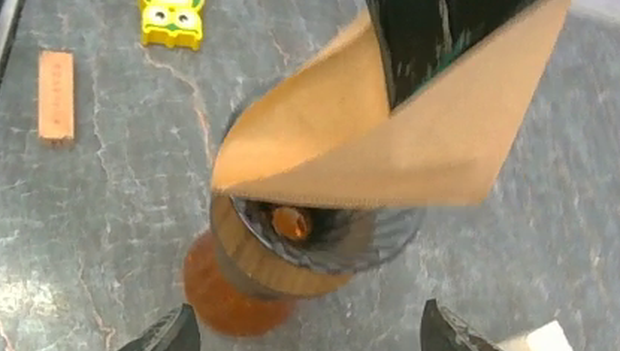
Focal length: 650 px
Question: In this picture, how far from the camera is point (148, 2) in mm? No need to be exact. Leave out the unit.
Answer: 554

Question: Is it point (411, 233) or point (307, 87) that's closer to the camera?
Answer: point (307, 87)

Question: Is point (153, 20) set back farther from the camera than point (302, 100)? (Y/N)
Answer: Y

Question: Say the depth of point (363, 232). Use mm. No need to be exact. Leave out the unit.
Answer: 356

Question: What's the depth of point (556, 280) in this frame in mm? No need to be exact. Leave out the unit.
Answer: 597

Question: Kindly provide the distance between point (556, 280) and point (307, 87). Use mm. No need to be exact. Leave out the unit.
Answer: 453

